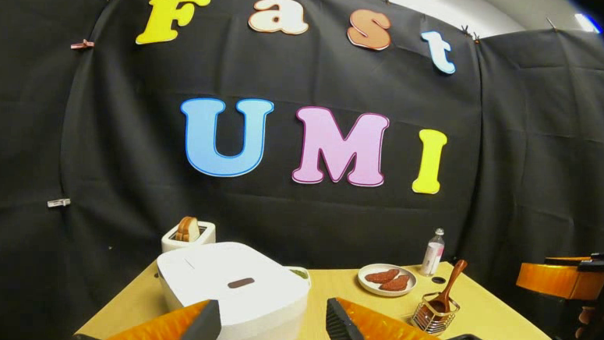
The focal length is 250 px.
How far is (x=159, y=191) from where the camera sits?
2.567ft

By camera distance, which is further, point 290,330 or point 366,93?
point 366,93

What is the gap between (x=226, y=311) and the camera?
0.31m

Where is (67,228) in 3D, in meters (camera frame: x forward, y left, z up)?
(0.616, 0.898, -0.241)

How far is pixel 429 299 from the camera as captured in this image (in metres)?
0.49

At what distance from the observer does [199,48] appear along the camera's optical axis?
785 mm

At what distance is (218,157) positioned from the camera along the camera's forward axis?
0.82 metres

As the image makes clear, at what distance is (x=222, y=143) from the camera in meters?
0.82

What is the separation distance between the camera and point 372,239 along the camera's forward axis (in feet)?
3.09

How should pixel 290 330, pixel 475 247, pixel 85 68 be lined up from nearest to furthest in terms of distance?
pixel 290 330 < pixel 85 68 < pixel 475 247

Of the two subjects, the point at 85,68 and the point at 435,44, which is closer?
the point at 85,68

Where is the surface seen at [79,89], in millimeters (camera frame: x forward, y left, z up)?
(651, 872, 404)

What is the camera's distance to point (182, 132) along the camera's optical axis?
2.597ft

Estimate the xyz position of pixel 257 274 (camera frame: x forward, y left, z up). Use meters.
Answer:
(0.429, 0.080, -0.225)

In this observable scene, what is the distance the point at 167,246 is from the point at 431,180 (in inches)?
40.24

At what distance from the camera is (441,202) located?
39.22 inches

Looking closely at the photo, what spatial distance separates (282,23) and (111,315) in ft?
4.04

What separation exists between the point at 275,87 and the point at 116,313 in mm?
941

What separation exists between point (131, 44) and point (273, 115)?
702mm

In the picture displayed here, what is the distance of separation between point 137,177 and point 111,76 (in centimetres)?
49.1

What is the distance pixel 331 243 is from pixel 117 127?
0.96 m

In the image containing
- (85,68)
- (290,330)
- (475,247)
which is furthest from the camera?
(475,247)

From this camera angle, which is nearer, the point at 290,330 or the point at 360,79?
the point at 290,330
